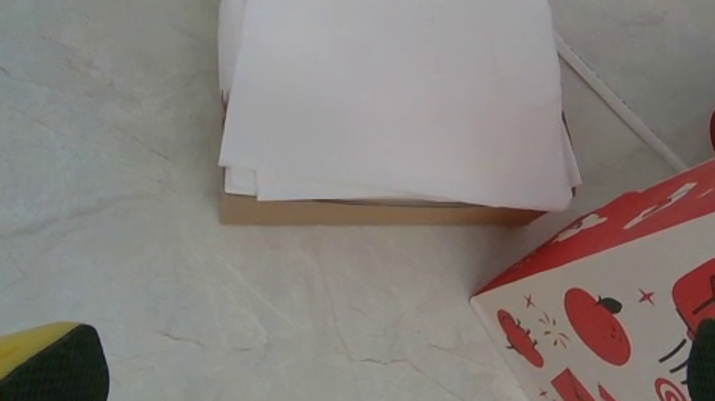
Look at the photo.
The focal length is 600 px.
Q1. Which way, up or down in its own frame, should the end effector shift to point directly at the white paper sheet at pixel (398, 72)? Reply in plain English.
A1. To aim directly at the white paper sheet at pixel (398, 72), the end effector must shift, in its own frame, down.

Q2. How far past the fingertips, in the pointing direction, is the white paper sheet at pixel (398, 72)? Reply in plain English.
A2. Depth-wise, along the approach, the white paper sheet at pixel (398, 72) lies in front of the fingers by 263 mm.

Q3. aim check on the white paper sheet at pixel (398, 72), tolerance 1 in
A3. No.

